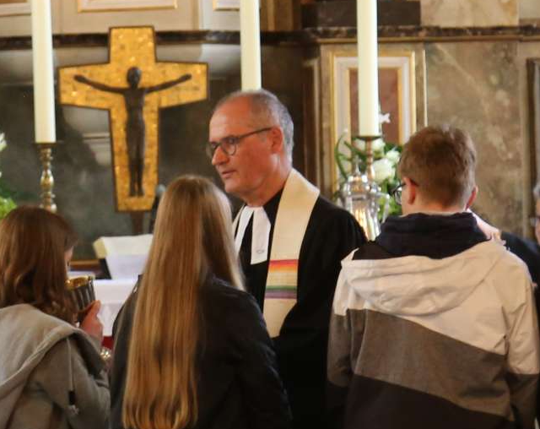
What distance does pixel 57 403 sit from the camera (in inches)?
312

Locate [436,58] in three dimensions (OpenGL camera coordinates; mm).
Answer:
(621, 580, -13126)

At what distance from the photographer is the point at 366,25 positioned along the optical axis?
32.7 ft

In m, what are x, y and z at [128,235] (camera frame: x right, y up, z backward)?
(-0.54, -0.08, -13.47)

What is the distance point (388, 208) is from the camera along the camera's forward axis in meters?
11.5

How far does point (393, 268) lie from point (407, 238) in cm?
8

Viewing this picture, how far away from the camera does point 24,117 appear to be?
44.1ft

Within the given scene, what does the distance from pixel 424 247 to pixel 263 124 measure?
961 millimetres

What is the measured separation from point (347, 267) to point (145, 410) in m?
0.52

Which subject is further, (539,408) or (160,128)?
(160,128)

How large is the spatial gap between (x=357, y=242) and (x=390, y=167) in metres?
3.48

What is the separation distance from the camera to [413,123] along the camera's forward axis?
1289cm

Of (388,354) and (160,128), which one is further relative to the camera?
(160,128)

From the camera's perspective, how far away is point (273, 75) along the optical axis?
533 inches

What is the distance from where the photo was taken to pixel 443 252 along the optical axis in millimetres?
7202

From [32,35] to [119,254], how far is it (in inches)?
31.8

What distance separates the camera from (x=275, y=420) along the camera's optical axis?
7.39 m

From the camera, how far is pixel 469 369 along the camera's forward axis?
715cm

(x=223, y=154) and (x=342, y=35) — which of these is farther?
(x=342, y=35)

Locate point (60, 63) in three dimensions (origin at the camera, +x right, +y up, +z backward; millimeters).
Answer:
(-761, 547, -12803)

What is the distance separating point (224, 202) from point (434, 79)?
18.6 ft
